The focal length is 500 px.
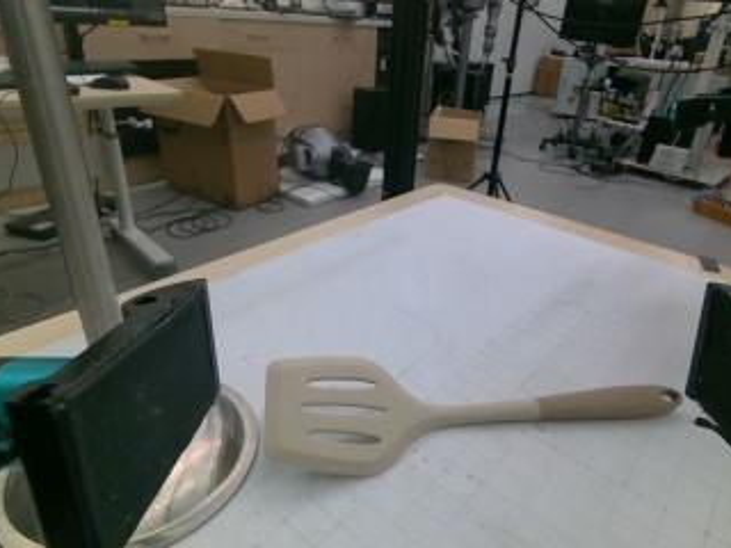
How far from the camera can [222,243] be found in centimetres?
196.9

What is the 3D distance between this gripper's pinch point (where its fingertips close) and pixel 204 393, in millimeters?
53

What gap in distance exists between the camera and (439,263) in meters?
0.578

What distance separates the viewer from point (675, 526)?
28.0 cm

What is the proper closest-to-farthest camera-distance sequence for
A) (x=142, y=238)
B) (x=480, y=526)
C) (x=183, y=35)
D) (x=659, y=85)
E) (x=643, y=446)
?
(x=480, y=526) → (x=643, y=446) → (x=142, y=238) → (x=183, y=35) → (x=659, y=85)

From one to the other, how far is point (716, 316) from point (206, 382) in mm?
90

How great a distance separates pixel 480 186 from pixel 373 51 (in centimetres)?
133.1

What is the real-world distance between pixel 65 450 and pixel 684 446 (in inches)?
15.57

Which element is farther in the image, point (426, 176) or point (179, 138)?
point (426, 176)

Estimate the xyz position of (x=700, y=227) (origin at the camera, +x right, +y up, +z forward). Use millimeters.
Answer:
(1759, 247, 2468)

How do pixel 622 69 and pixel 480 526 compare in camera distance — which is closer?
pixel 480 526

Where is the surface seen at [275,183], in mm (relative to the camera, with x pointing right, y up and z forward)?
(-424, 429, 2397)

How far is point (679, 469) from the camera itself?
1.041 feet

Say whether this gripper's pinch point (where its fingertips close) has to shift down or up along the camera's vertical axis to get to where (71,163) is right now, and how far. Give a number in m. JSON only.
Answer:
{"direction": "up", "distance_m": 0.057}

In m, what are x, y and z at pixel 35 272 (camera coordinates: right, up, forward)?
(-1.099, 0.004, 1.735)

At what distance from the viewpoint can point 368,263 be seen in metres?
0.570

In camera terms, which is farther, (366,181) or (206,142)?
(366,181)

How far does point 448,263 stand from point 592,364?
0.690ft

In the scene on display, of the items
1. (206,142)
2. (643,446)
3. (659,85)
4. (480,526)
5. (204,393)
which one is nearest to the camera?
(204,393)

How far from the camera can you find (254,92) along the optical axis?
2123mm

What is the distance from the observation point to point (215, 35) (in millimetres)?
2481

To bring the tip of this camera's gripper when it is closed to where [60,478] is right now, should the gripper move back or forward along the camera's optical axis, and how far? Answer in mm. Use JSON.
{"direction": "back", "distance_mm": 53}

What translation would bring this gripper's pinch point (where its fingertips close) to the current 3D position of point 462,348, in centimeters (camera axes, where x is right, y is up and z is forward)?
(6.8, -5.8, 32.1)

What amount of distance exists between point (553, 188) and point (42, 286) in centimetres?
257.1

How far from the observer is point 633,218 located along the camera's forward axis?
253.2 cm

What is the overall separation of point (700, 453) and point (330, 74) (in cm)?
311.3

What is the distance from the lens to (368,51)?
3264mm
